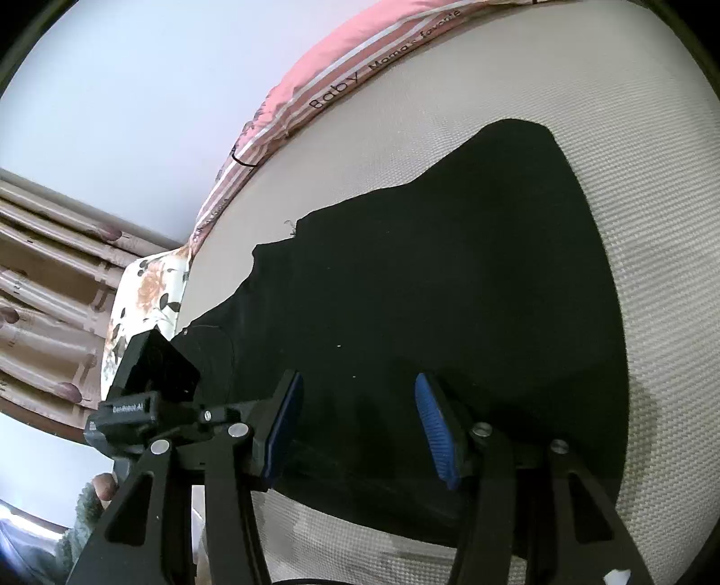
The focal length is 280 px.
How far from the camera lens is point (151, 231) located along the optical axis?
3.127 feet

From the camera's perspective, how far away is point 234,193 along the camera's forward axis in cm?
53.9

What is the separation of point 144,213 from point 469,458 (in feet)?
4.12

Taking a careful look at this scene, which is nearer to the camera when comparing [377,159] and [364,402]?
[364,402]

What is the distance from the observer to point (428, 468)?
115 mm

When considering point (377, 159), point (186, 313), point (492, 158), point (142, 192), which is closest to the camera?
point (492, 158)

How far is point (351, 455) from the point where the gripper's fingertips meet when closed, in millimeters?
55

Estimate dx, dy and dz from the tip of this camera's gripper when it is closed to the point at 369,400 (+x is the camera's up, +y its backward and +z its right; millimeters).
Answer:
(-18, -23, 5)

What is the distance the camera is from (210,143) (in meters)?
0.59

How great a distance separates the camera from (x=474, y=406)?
0.11 m

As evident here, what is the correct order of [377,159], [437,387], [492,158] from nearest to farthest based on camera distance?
[437,387] < [492,158] < [377,159]

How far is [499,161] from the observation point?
13.1 cm

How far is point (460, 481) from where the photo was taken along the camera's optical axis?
0.06 metres

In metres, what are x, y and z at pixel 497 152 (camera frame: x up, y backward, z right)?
(0.092, -0.133, 0.084)

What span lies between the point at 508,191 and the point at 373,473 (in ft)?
0.56

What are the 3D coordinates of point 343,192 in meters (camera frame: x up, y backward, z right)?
(0.106, -0.246, -0.014)

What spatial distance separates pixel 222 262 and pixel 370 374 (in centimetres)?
40.6

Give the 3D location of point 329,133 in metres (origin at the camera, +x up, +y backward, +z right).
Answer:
(0.232, -0.322, -0.039)

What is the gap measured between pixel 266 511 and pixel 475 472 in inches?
8.47

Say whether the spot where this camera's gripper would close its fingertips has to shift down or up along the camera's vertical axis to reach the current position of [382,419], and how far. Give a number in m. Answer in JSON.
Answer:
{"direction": "down", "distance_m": 0.026}

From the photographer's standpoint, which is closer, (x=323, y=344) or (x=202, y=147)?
(x=323, y=344)

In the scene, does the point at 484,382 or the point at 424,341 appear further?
the point at 424,341

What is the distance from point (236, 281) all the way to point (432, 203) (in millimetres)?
305

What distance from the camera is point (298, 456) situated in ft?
0.56

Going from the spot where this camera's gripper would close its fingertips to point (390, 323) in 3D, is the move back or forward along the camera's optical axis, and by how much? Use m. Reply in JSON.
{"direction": "forward", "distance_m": 0.028}

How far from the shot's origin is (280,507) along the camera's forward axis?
0.575 ft

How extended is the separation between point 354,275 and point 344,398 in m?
0.08
